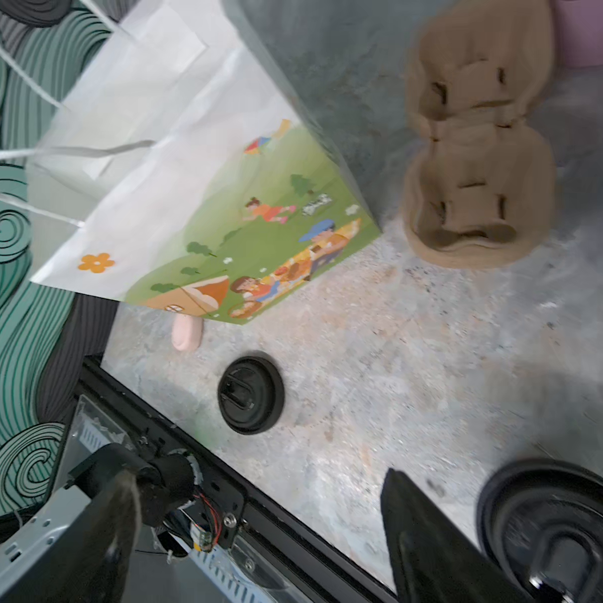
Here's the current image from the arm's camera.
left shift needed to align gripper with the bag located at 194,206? yes
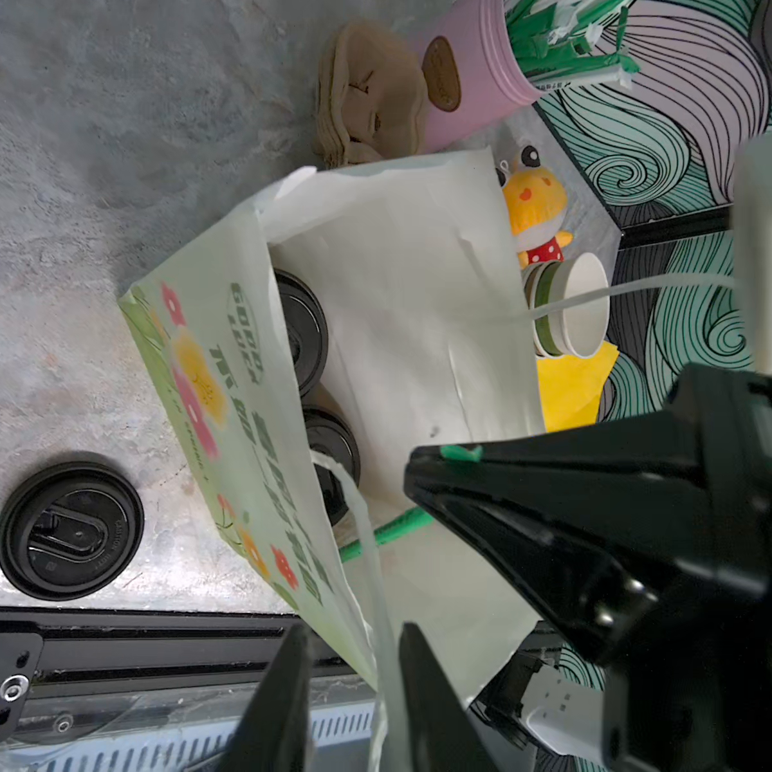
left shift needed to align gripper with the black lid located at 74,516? yes
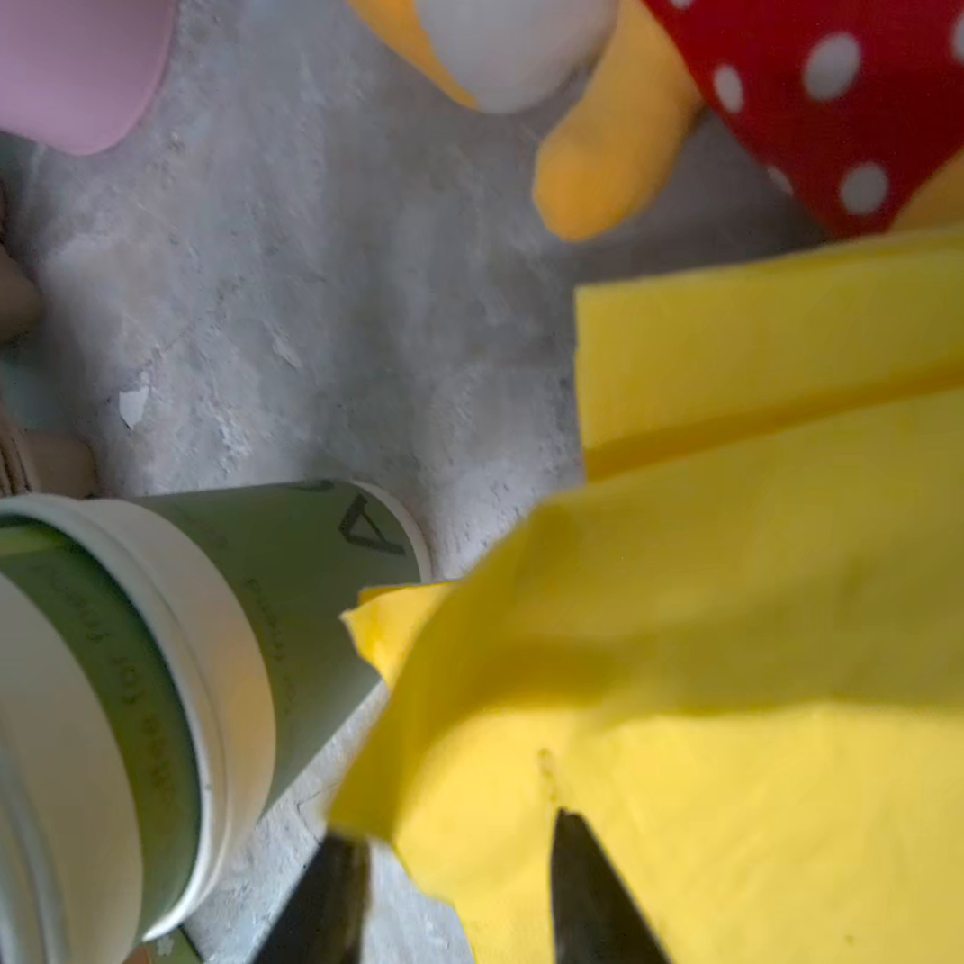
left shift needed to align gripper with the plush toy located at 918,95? no
